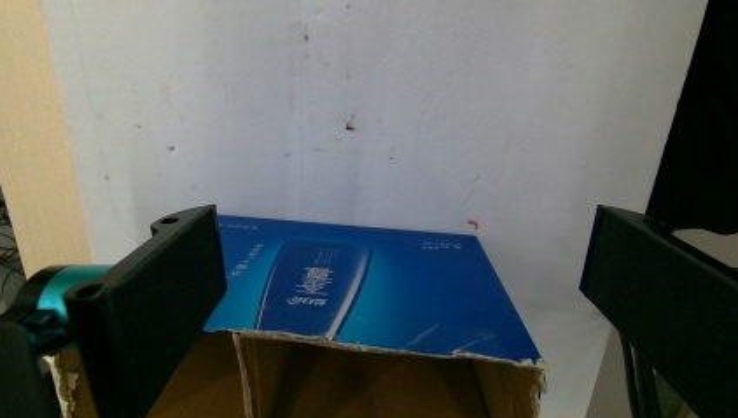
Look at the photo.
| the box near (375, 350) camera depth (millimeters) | 185 |
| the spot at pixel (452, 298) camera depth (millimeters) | 232 |
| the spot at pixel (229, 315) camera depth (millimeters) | 201 |
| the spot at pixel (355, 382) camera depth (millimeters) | 288 |
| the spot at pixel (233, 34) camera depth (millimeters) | 293 |
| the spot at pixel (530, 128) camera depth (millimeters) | 306 |
